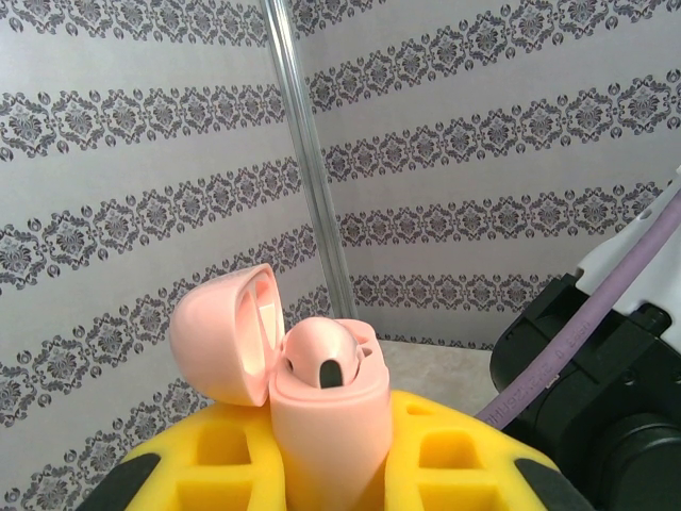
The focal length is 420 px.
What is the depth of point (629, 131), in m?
0.542
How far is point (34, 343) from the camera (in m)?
0.465
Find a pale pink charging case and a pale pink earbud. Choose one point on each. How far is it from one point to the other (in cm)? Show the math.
Pale pink charging case: pixel (228, 340), depth ≈ 6.6 cm
Pale pink earbud: pixel (322, 353), depth ≈ 6.6 cm
Difference in the image plane ≈ 1.5 cm
Depth difference = 6.6 − 6.6 = 0.0 cm
Total distance = √(difference in the image plane² + depth difference²) = √(1.5² + 0.0²) = 1.5 cm
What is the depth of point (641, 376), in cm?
14.4
